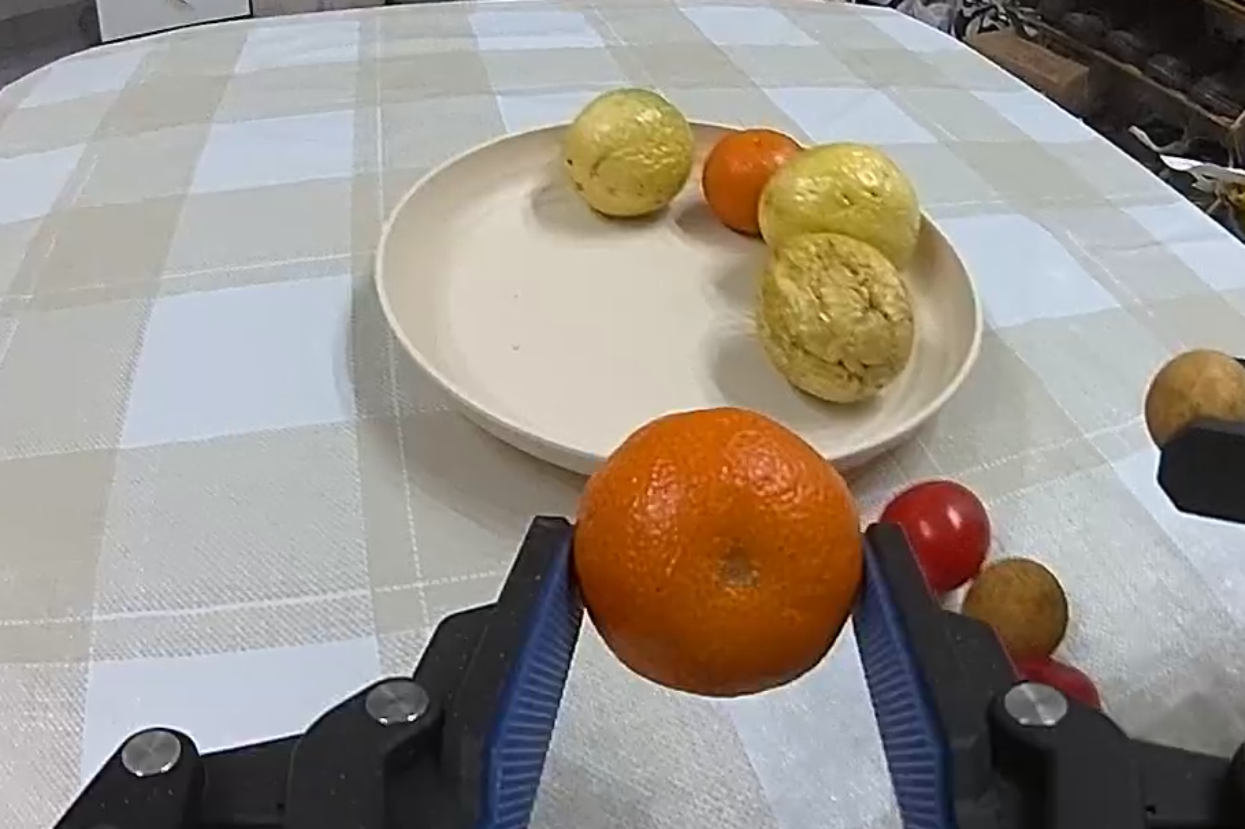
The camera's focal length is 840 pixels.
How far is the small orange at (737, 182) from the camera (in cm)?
36.7
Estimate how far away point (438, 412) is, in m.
0.263
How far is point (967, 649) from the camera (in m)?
0.087
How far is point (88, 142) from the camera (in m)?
0.360
